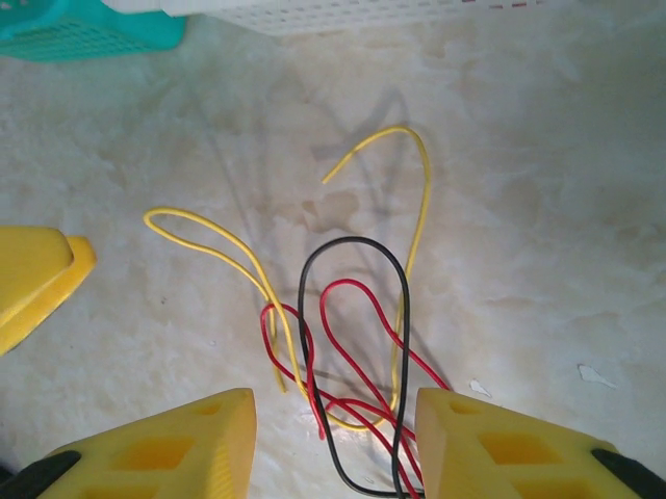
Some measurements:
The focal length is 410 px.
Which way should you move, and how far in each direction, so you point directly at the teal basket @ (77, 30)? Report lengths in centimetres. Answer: 16.1 centimetres left; 8.8 centimetres up
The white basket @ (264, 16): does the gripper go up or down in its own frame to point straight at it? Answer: up
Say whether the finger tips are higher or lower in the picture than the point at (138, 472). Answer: higher
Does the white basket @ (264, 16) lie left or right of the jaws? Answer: left
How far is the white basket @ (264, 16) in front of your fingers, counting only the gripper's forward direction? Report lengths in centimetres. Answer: 19.2 centimetres
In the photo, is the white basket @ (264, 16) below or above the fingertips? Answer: above
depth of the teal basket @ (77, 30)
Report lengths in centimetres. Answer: 25.6 centimetres
